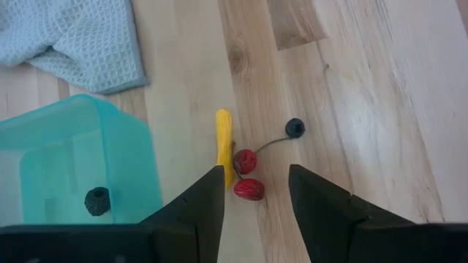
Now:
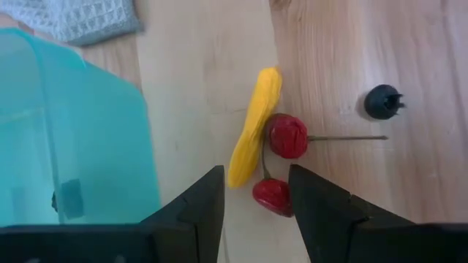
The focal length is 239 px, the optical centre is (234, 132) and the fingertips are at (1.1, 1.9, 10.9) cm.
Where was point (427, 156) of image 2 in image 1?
[323, 159]
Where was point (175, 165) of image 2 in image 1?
[172, 175]
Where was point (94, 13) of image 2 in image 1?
[117, 74]
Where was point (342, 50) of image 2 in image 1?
[273, 97]
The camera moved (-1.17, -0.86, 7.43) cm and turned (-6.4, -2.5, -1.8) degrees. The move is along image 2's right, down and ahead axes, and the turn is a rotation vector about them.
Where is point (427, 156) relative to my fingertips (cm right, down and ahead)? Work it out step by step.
Same point in image 1: (323, 159)
Lens distortion: small
Without the rotation = (323, 159) rotated by (6.4, 2.5, 1.8) degrees = (334, 135)
Disparity in x = 334 − 427 = -93 px
Pixels from centre = 334 − 234 = 100 px
Depth = (focal length × move right − pixels from centre × move ahead) ÷ disparity = (239 × (-1.17) − 100 × 7.43) ÷ (-93) = (-279.63 − 743) ÷ (-93) = -1022.63 ÷ (-93) = 11.0 cm
Right of the camera = (x − centre x) × depth ÷ focal length = (427 − 234) × 11.0 ÷ 239 = 8.9 cm
Down from the camera = (y − centre y) × depth ÷ focal length = (156 − 132) × 11.0 ÷ 239 = 1.1 cm
From the fingertips = (right, down, depth) − fingertips = (8.9, 1.1, 11.0) − (1.1, 1.9, 10.9) = (7.8, -0.8, 0.1) cm
Between the fingers? no
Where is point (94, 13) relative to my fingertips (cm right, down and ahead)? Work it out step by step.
Same point in image 1: (117, 74)
Lens distortion: small
Without the rotation = (117, 74) rotated by (6.4, 2.5, 1.8) degrees = (128, 43)
Disparity in x = 128 − 94 = 34 px
Pixels from centre = 128 − 234 = -106 px
Depth = (focal length × move right − pixels from centre × move ahead) ÷ disparity = (239 × (-1.17) − (-106) × 7.43) ÷ 34 = (-279.63 − (-787.58)) ÷ 34 = 507.95 ÷ 34 = 14.9 cm
Right of the camera ≈ -8.8 cm
Down from the camera ≈ -7.6 cm
From the fingertips = (right, down, depth) − fingertips = (-8.8, -7.6, 14.9) − (1.1, 1.9, 10.9) = (-9.9, -9.5, 4.0) cm
Between the fingers? no
